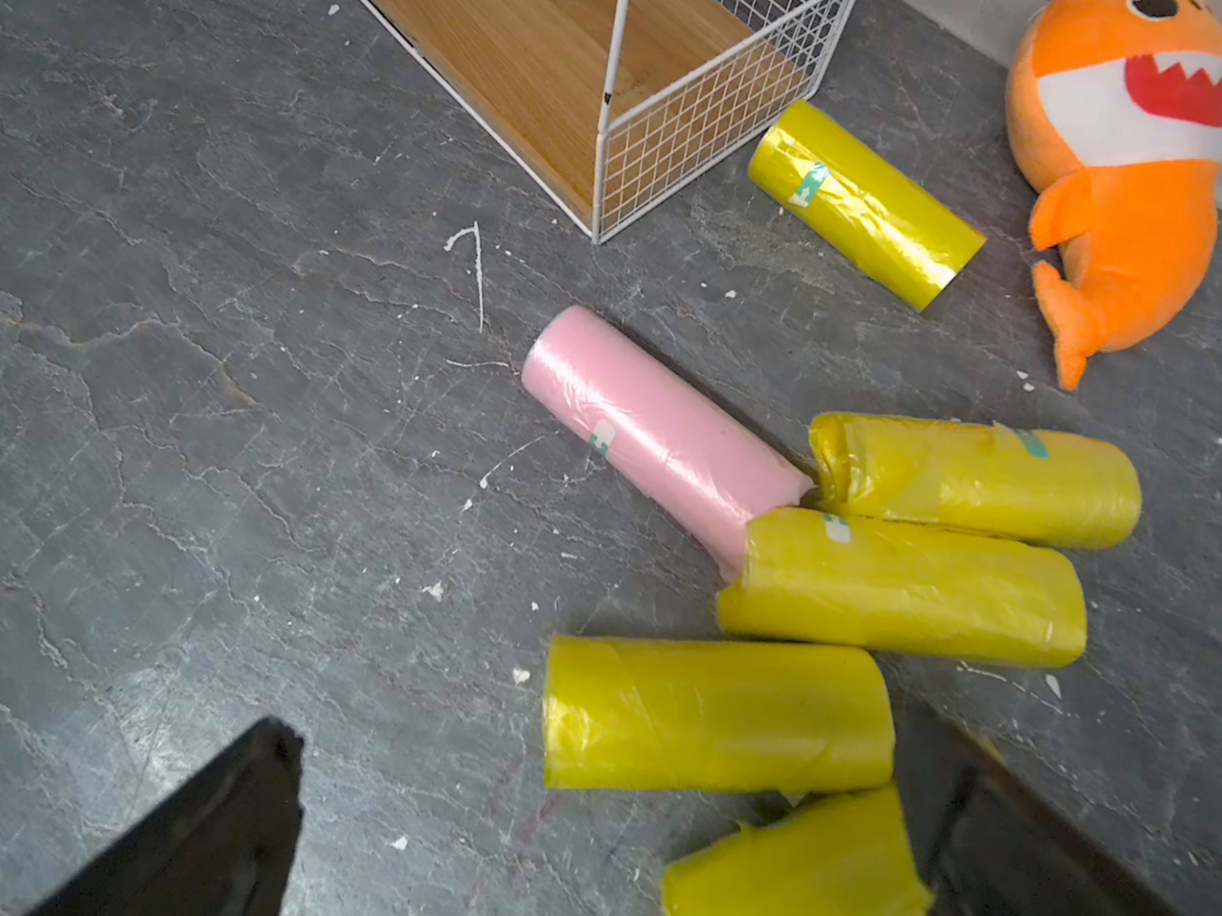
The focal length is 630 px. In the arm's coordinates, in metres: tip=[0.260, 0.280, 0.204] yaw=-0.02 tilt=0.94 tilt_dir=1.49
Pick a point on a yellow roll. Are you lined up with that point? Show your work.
Yellow roll: at (700, 716)
Where the gripper would land if lowered vertically: (582, 741)
Error right in the image ~ 0.044 m
Error up in the image ~ 0.009 m
Image right, in the arm's axes = (cos(yaw), sin(yaw)) = (cos(-0.02), sin(-0.02)) = (1.000, -0.020)
Image up, in the arm's axes = (-sin(yaw), cos(yaw)) = (0.020, 1.000)
Move = error right * image right + error up * image up = 0.044 * (1.000, -0.020) + 0.009 * (0.020, 1.000) = (0.044, 0.008) m
Goal = tip + move = (0.260, 0.280) + (0.044, 0.008) = (0.304, 0.288) m
Length of the move = sqrt(0.044**2 + 0.008**2) = 0.045 m
Lined up (within 0.02 m)? 0.045 >= 0.02, so no
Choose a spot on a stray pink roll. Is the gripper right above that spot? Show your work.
Stray pink roll: at (706, 470)
Where the gripper would land if lowered vertically: (582, 741)
Error right in the image ~ 0.051 m
Error up in the image ~ 0.099 m
Image right, in the arm's axes = (cos(yaw), sin(yaw)) = (cos(-0.02), sin(-0.02)) = (1.000, -0.020)
Image up, in the arm's axes = (-sin(yaw), cos(yaw)) = (0.020, 1.000)
Move = error right * image right + error up * image up = 0.051 * (1.000, -0.020) + 0.099 * (0.020, 1.000) = (0.053, 0.098) m
Goal = tip + move = (0.260, 0.280) + (0.053, 0.098) = (0.313, 0.378) m
Length of the move = sqrt(0.053**2 + 0.098**2) = 0.111 m
Lined up (within 0.02 m)? 0.111 >= 0.02, so no
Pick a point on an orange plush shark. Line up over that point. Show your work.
Orange plush shark: at (1125, 61)
Where the gripper would land if lowered vertically: (582, 741)
Error right in the image ~ 0.275 m
Error up in the image ~ 0.302 m
Image right, in the arm's axes = (cos(yaw), sin(yaw)) = (cos(-0.02), sin(-0.02)) = (1.000, -0.020)
Image up, in the arm's axes = (-sin(yaw), cos(yaw)) = (0.020, 1.000)
Move = error right * image right + error up * image up = 0.275 * (1.000, -0.020) + 0.302 * (0.020, 1.000) = (0.281, 0.296) m
Goal = tip + move = (0.260, 0.280) + (0.281, 0.296) = (0.541, 0.576) m
Length of the move = sqrt(0.281**2 + 0.296**2) = 0.408 m
Already lined up (within 0.02 m)? 0.408 >= 0.02, so no
